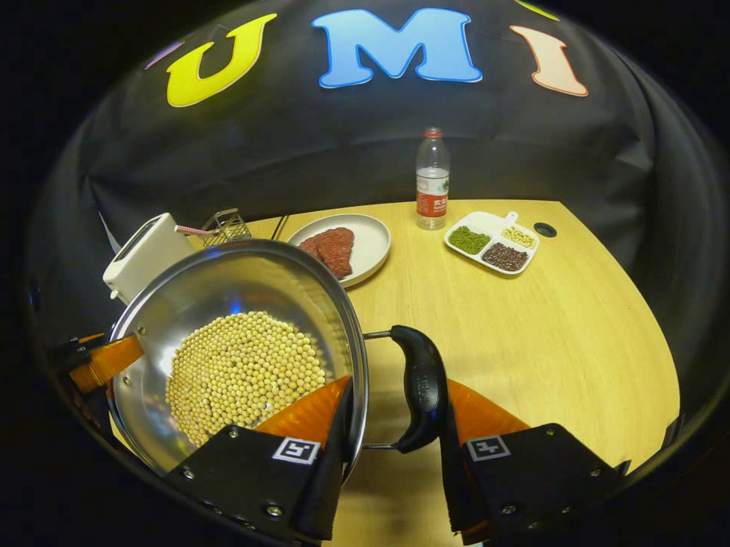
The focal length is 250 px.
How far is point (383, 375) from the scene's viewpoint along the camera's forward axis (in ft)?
0.91

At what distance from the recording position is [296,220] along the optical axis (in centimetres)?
58.5

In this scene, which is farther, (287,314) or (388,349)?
(388,349)

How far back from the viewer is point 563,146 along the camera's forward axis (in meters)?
0.38

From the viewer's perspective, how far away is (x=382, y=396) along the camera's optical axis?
257 millimetres

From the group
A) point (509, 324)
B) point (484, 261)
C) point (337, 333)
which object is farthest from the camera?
point (484, 261)

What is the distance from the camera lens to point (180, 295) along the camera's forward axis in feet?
0.69

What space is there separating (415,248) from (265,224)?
402 millimetres

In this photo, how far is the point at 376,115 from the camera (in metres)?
0.42

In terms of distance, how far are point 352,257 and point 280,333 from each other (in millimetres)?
253

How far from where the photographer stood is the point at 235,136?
43.8 cm

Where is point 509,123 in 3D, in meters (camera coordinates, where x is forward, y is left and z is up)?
(0.387, -0.319, 0.400)

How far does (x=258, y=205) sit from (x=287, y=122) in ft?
0.86

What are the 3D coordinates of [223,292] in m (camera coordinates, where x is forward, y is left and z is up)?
(0.227, 0.150, -0.021)

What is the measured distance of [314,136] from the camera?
1.510ft

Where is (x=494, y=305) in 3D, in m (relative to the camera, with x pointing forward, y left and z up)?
(0.318, -0.189, -0.052)

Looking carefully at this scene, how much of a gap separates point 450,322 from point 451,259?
14.2 cm

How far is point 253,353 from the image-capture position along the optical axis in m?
0.20

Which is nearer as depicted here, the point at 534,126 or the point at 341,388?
the point at 341,388

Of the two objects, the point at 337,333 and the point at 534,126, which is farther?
the point at 534,126

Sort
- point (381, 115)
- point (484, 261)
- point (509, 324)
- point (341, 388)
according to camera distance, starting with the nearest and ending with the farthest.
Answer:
point (341, 388)
point (509, 324)
point (484, 261)
point (381, 115)

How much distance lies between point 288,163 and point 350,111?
0.20 m

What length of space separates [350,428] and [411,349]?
0.184ft
